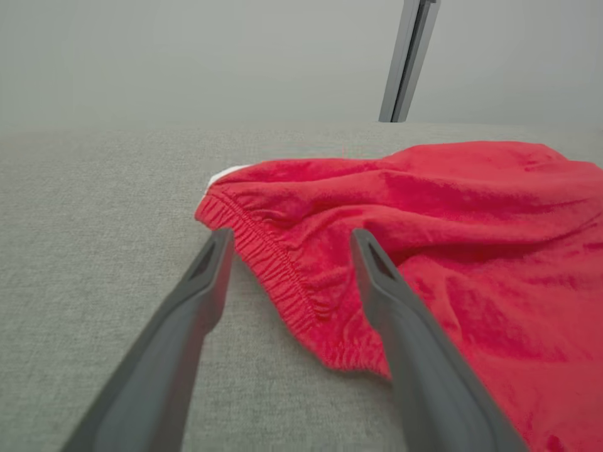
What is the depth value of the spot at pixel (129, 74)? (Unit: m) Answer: 0.584 metres.
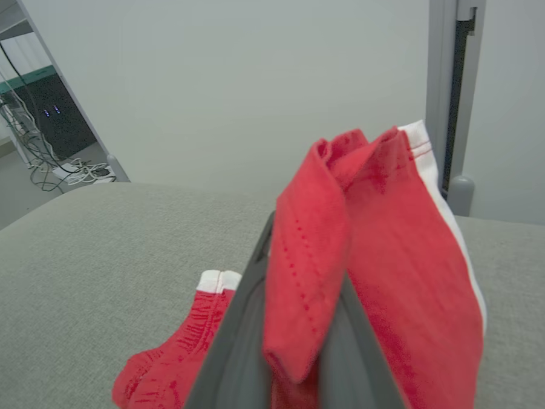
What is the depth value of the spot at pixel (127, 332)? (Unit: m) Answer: 0.240 metres.
